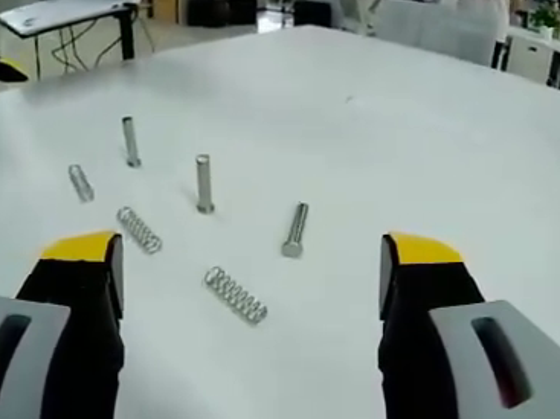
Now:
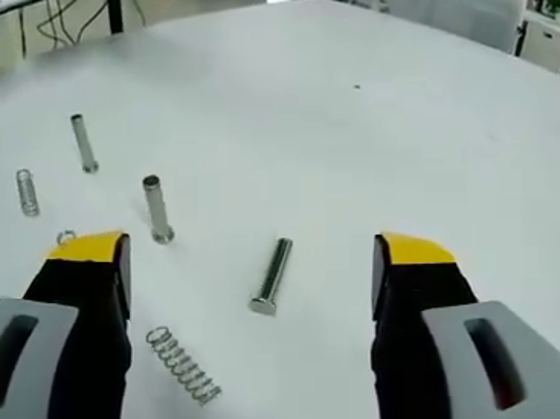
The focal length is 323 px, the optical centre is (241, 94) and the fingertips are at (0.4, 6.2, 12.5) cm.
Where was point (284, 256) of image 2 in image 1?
[303, 214]
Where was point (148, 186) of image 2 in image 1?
[199, 164]
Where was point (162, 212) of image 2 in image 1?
[208, 188]
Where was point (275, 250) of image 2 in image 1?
[296, 211]
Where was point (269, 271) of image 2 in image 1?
[293, 225]
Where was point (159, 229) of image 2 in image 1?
[203, 202]
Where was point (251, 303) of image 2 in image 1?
[282, 248]
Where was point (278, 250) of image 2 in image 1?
[299, 210]
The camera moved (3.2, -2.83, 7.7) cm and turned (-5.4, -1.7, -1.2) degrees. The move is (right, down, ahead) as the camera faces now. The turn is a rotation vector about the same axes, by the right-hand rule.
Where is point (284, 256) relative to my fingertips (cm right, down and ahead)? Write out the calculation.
Match in image 1: (303, 214)
Lens distortion: too large to triangulate
Depth ≈ 20.1 cm
Right of the camera ≈ 3.0 cm
Down from the camera ≈ 11.2 cm
Offset = (right, down, depth) - fingertips = (3.0, 11.2, 20.1) - (0.4, 6.2, 12.5) = (2.6, 5.0, 7.6) cm
Would closing now pinch that exact spot? no
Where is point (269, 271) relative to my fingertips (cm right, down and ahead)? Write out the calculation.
Match in image 1: (293, 225)
Lens distortion: too large to triangulate
Depth ≈ 19.0 cm
Right of the camera ≈ 1.8 cm
Down from the camera ≈ 11.8 cm
Offset = (right, down, depth) - fingertips = (1.8, 11.8, 19.0) - (0.4, 6.2, 12.5) = (1.4, 5.6, 6.5) cm
Would closing now pinch that exact spot? no
